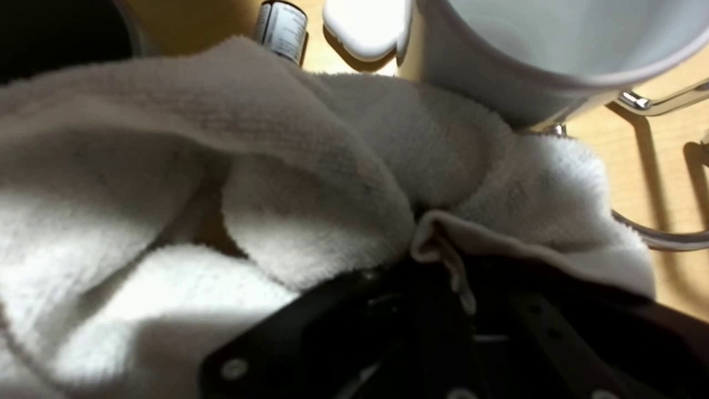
| the spot at (678, 53) camera depth (millimeters) | 104 |
| range to the towel @ (310, 161) (millimeters) | 105 |
| the spot at (12, 79) observed depth (millimeters) | 178 |
| depth to the spot at (228, 119) (millimeters) | 100 |
